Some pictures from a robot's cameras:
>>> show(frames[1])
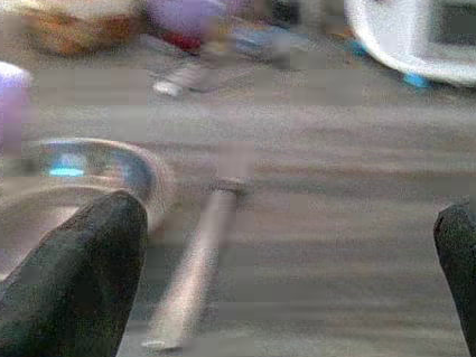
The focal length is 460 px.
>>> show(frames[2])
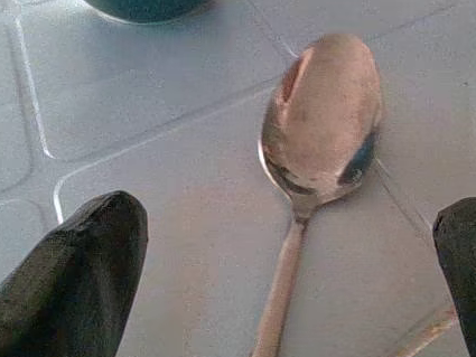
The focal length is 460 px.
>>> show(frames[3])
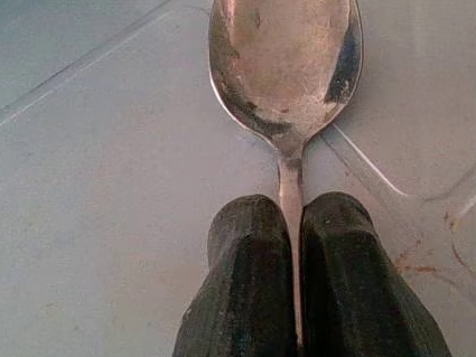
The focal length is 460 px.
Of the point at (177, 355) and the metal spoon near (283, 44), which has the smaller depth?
the point at (177, 355)

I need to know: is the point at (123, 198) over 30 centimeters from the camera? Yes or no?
no

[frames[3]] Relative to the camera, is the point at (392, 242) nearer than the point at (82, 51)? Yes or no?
yes

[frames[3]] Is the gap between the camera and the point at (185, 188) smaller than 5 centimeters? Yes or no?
no

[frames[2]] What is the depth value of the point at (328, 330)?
12 centimeters

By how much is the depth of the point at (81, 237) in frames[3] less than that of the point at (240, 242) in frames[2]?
2 centimeters

